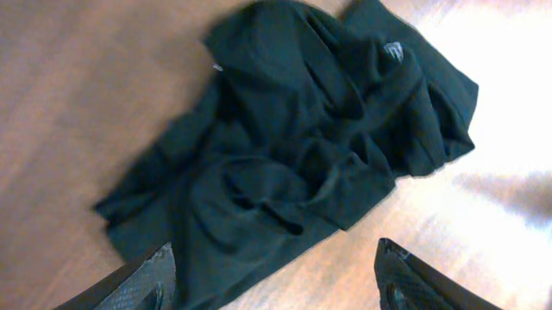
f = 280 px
Question: Is the gap between the fingertips and the black fabric at (330,114) smaller than 4 inches?
Answer: nope

